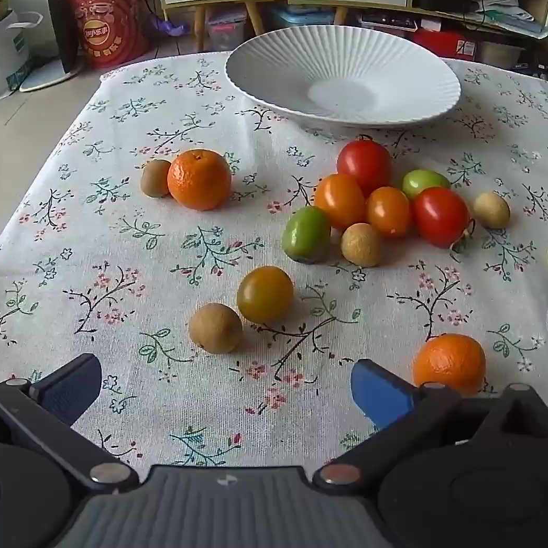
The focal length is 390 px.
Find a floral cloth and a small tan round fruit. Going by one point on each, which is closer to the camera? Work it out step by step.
Floral cloth: pixel (105, 269), depth ~ 24.1 cm
Small tan round fruit: pixel (216, 328), depth ~ 18.5 cm
Depths: 18.5 < 24.1
Closer to the camera: small tan round fruit
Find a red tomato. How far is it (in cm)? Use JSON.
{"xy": [440, 212], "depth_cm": 20.2}
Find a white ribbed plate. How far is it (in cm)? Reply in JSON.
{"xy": [311, 73], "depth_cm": 34.1}
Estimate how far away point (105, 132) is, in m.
0.34
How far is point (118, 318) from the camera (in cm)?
21.8
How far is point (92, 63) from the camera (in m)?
1.21
